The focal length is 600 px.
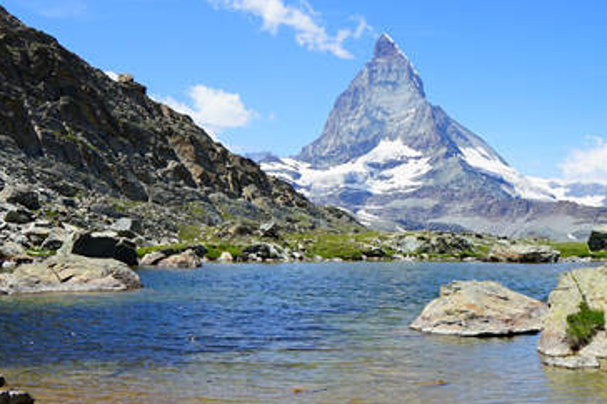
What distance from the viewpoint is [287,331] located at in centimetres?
3397

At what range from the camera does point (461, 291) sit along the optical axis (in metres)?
36.3

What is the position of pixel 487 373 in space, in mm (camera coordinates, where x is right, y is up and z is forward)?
(7039, -6632, 22765)

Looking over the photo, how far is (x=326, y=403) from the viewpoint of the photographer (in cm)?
1831

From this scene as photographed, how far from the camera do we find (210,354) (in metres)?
26.3

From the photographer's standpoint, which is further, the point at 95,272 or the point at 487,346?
the point at 95,272

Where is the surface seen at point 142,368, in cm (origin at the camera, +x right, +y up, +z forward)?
(-634, -658, 2293)

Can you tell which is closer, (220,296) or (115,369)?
(115,369)

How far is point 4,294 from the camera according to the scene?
4785 cm

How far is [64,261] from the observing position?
189ft

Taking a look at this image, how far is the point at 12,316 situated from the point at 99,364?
15915mm

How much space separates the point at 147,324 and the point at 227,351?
9.61 m

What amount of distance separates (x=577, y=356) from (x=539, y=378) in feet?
13.8

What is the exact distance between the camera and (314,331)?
112 ft

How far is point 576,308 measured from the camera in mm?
28324

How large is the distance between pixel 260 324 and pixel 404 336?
9.08 metres

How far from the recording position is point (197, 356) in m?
25.8

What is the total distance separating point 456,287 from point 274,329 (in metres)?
11.8

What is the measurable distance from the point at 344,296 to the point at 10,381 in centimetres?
3953

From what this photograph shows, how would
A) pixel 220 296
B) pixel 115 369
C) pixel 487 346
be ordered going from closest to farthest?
pixel 115 369 < pixel 487 346 < pixel 220 296

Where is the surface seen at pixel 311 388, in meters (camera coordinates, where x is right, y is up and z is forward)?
(0.24, -6.48, 20.29)

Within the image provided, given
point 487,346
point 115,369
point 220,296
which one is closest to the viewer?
point 115,369
